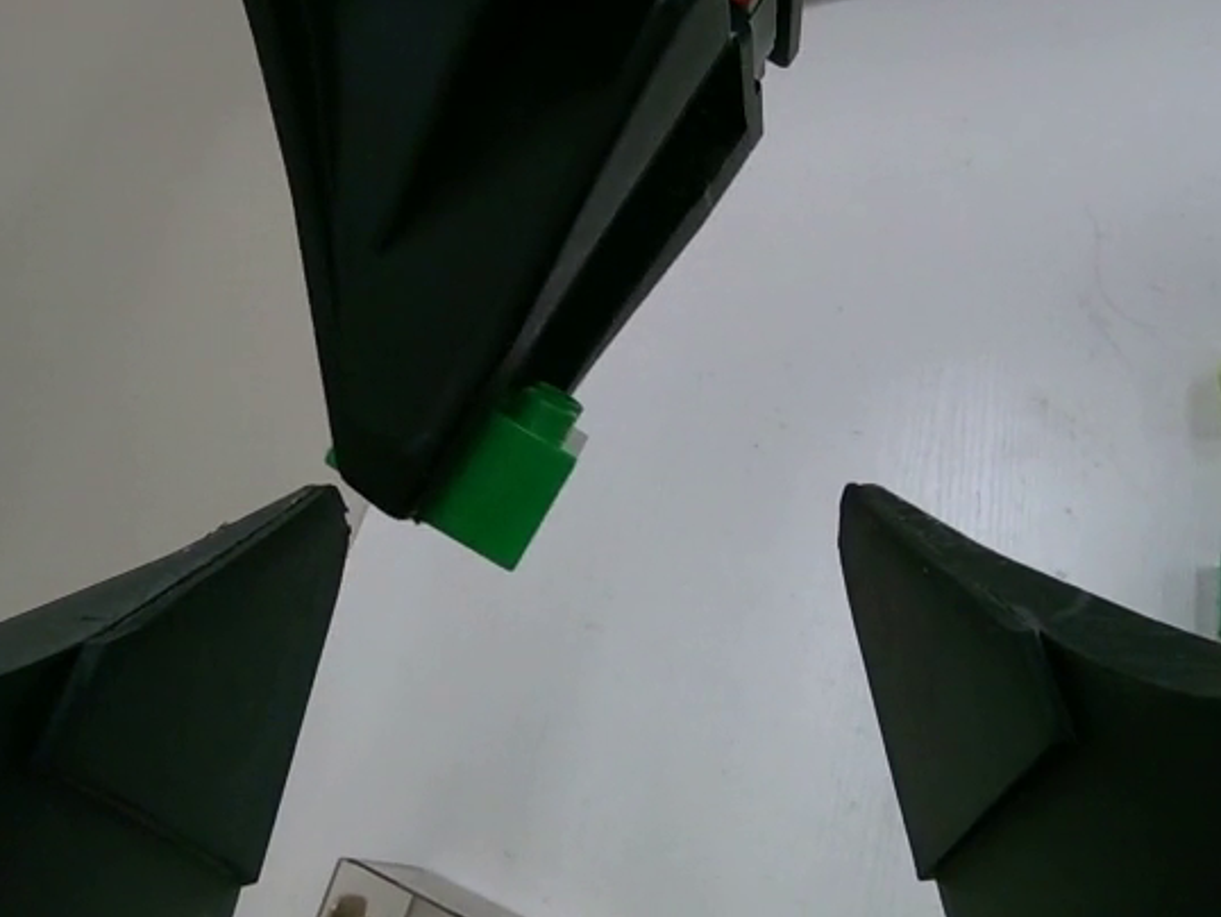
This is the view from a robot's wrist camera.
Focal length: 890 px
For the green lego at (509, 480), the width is 1.4 cm.
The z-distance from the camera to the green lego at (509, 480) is 12.4 cm.
